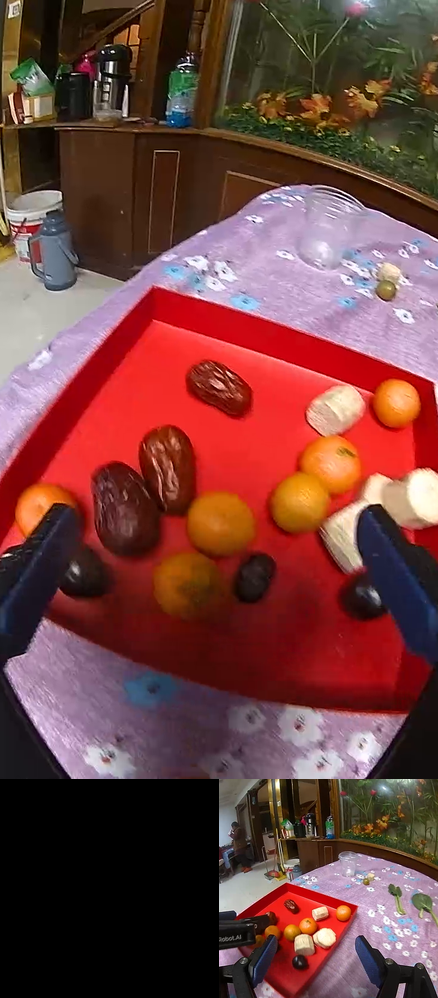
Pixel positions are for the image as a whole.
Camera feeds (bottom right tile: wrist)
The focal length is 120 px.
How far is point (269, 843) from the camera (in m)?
3.713
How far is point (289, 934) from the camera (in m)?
0.222
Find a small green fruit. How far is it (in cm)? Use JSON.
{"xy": [366, 882], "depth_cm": 38.7}
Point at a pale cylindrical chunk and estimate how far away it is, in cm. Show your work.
Location: (324, 938)
Endpoints: (317, 931), (332, 945)
Size in the image = √((332 − 317)² + (945 − 931)²) = 21 px
Actual size ≈ 3.7 cm
Depth = focal length × actual size ÷ size in the image = 120 × 3.7 ÷ 21 = 21.1 cm
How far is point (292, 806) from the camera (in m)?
1.630
